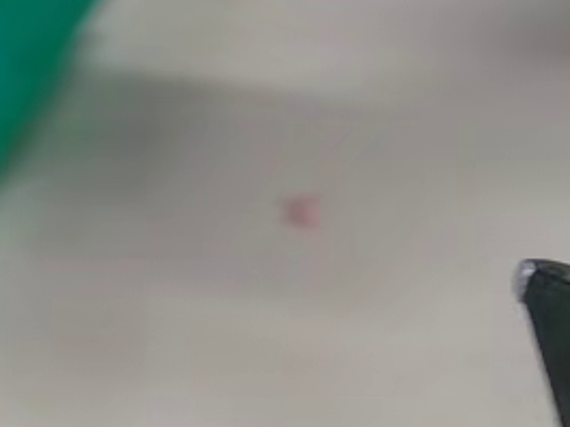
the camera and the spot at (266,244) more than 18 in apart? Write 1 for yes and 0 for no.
0

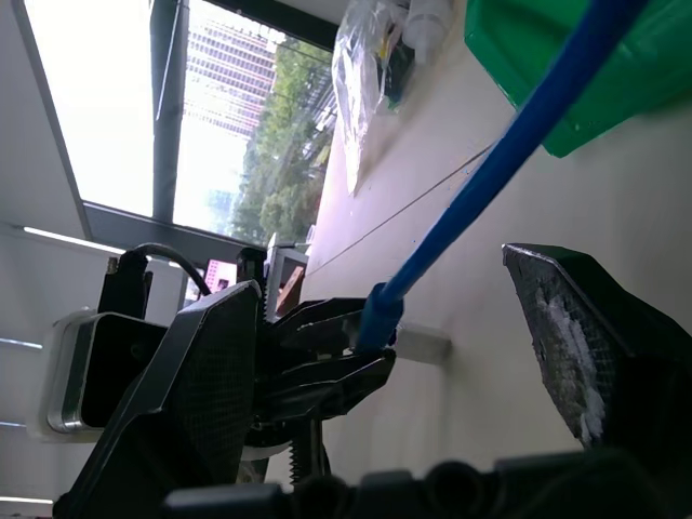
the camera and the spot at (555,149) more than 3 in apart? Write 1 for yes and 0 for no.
1

